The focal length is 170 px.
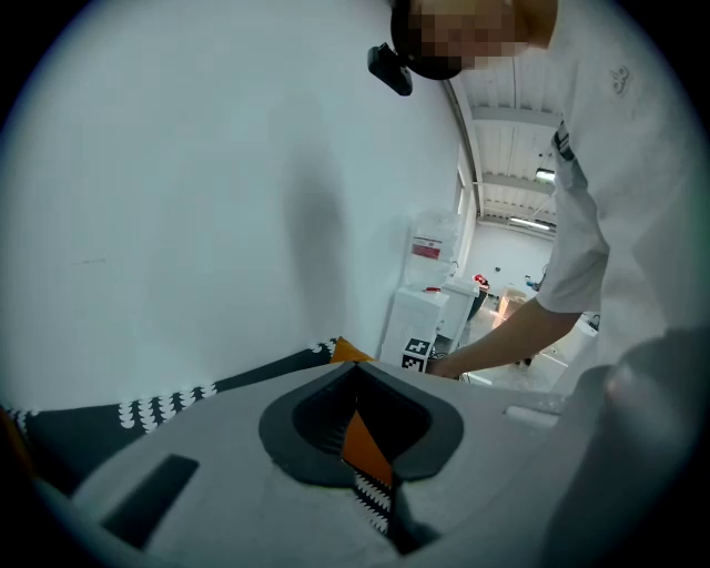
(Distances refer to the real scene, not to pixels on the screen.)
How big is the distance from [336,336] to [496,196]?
202.92 inches

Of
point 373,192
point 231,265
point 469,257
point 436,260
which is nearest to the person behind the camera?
point 231,265

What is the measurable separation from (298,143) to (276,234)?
271mm

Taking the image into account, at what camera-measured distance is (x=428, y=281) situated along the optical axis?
3.072ft

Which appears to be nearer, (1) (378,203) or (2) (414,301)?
(1) (378,203)

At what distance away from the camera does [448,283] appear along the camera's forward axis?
1.684 m

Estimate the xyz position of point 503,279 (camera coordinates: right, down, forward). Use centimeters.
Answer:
(450.9, -6.4, 411.4)

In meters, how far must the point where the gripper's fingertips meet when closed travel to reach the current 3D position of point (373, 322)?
0.895

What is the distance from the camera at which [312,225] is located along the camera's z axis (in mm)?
504

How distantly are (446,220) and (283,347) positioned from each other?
1.009 meters

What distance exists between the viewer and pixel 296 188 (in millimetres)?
426

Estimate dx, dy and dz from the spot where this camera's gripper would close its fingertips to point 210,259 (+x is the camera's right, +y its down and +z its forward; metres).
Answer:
(-0.345, -0.105, 0.207)

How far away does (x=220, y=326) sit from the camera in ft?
1.201

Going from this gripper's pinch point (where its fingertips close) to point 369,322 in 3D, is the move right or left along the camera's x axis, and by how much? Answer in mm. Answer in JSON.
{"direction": "right", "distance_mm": 79}

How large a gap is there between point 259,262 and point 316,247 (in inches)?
7.58

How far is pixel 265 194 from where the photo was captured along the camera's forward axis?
371 millimetres

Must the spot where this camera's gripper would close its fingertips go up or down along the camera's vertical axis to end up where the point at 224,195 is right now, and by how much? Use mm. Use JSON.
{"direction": "up", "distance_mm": 249}

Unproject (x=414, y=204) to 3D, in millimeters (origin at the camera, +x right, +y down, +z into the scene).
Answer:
(378, -488, 978)

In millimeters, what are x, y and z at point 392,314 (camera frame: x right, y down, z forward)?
(238, 214, 1045)

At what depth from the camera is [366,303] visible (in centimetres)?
86.2

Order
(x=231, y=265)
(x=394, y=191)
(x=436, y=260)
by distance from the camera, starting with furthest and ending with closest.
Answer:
(x=436, y=260) → (x=394, y=191) → (x=231, y=265)

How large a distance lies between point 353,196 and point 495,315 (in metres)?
4.382

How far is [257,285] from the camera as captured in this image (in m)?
0.425

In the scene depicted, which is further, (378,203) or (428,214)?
(428,214)

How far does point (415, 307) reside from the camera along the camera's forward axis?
93.6cm

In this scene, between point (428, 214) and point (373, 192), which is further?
point (428, 214)

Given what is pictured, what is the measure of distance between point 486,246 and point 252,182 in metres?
5.962
